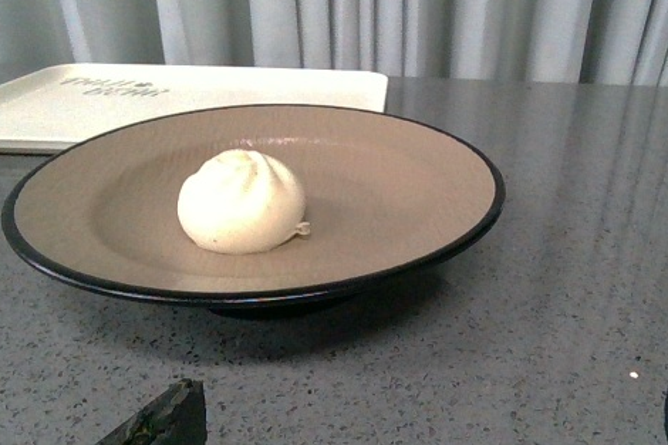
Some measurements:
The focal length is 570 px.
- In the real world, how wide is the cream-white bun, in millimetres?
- Somewhere near 57 millimeters.
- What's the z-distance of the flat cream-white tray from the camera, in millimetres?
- 538 millimeters, roughly.
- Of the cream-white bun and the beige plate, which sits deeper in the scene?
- Probably the beige plate.
